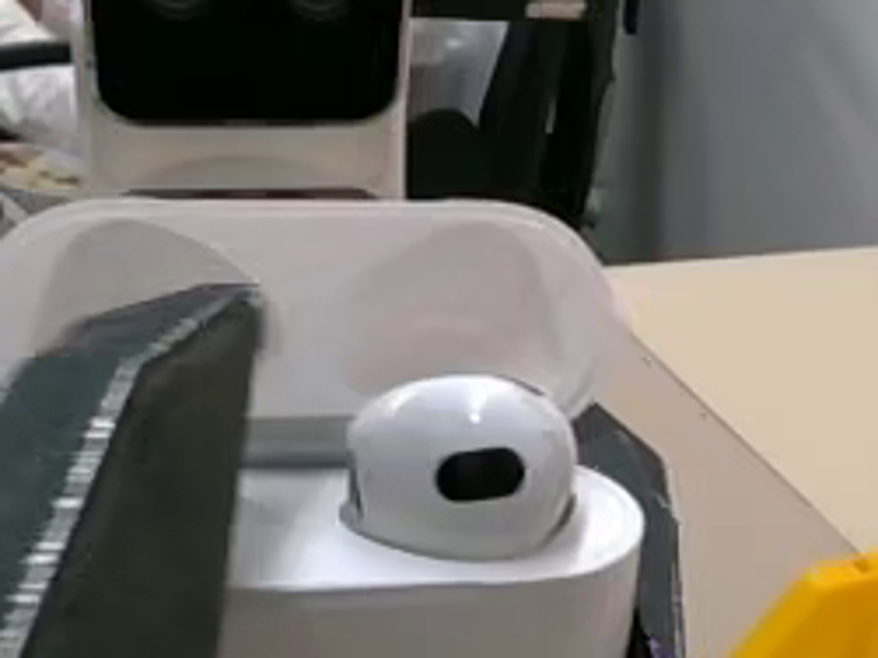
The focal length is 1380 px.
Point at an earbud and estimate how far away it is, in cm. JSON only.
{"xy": [463, 460], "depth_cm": 11.1}
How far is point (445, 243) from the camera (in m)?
0.131
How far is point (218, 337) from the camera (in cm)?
9.0
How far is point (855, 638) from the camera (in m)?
0.398
